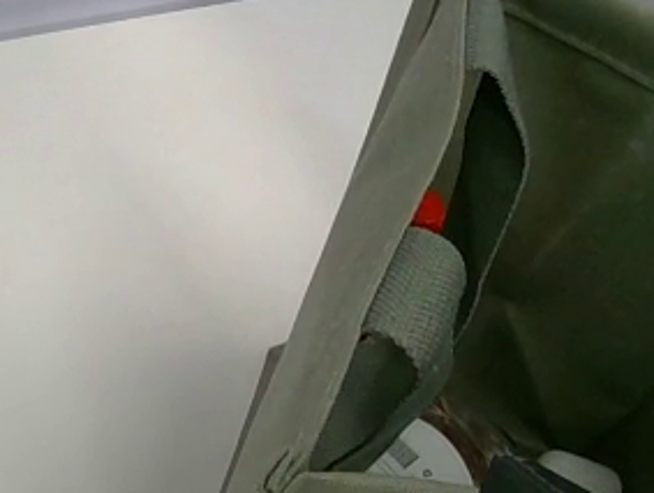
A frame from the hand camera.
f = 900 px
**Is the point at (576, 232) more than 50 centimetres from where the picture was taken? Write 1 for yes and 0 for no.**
0

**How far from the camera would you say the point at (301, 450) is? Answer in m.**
Roughly 0.194 metres from the viewpoint.

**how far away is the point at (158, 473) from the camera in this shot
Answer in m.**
About 0.491 metres from the camera.

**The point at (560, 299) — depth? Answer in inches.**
18.5 inches, roughly.

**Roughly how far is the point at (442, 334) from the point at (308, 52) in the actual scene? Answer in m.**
Roughly 0.575 metres in a straight line.

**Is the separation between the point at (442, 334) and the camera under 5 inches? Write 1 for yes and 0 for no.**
0

